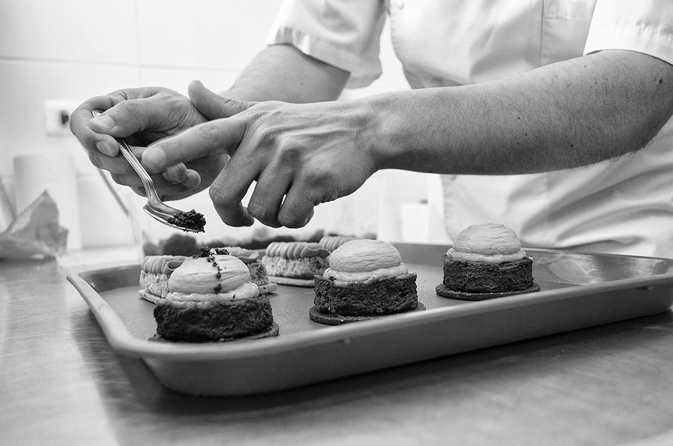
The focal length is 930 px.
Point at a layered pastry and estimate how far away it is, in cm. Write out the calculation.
Location: (213, 302)
Opposite edges: (157, 301), (270, 306)
Span in pixels = √((270 - 157)² + (306 - 301)²) = 113 px
Physical span ≈ 6.5 cm
Depth = focal length × physical span / span in pixels = 930 × 6.5 / 113 = 53.5 cm
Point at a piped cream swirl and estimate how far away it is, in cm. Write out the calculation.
Location: (211, 279)
Opposite edges: (168, 281), (250, 278)
Span in pixels = √((250 - 168)² + (281 - 278)²) = 82 px
Physical span ≈ 4.7 cm
Depth = focal length × physical span / span in pixels = 930 × 4.7 / 82 = 53.3 cm
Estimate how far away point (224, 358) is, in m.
0.436
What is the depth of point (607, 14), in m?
0.636
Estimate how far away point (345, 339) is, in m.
0.455
